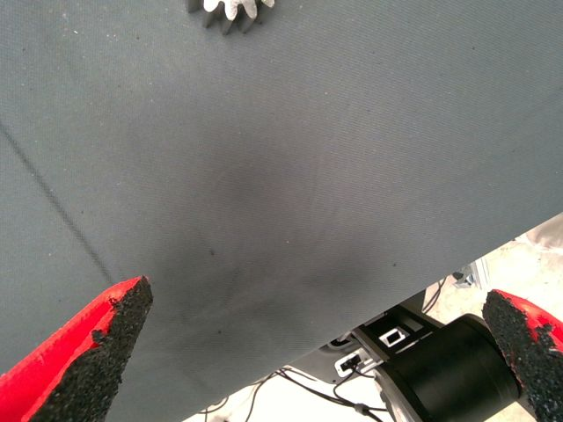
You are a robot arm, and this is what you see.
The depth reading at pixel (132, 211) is 158 mm.
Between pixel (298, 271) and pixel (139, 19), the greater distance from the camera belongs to pixel (298, 271).
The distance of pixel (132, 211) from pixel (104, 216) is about 12 mm.
